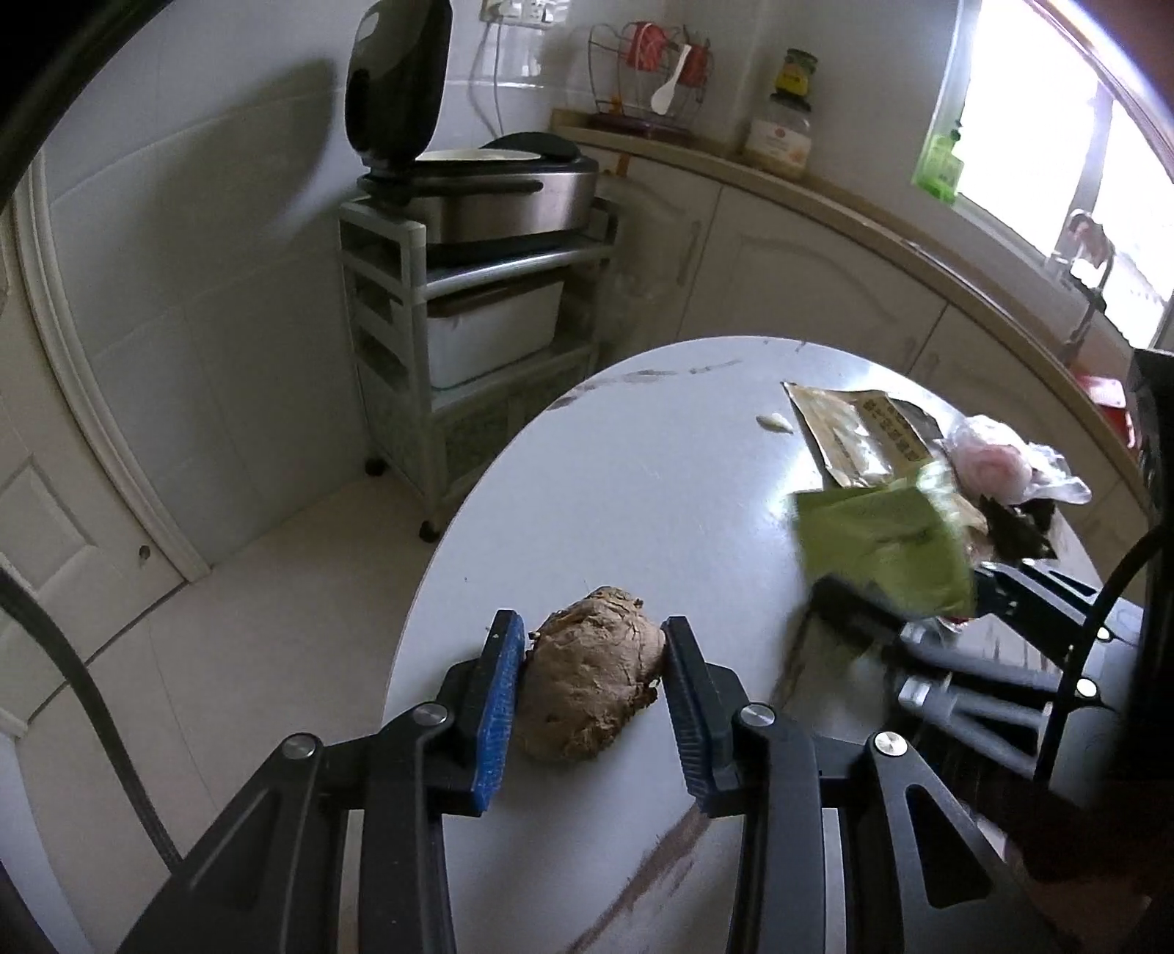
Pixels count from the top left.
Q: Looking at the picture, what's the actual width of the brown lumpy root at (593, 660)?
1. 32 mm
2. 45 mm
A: 1.
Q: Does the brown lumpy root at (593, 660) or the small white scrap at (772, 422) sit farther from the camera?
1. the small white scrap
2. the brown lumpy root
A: 1.
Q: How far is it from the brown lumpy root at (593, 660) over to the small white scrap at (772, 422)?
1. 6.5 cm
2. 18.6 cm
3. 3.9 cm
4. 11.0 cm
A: 2.
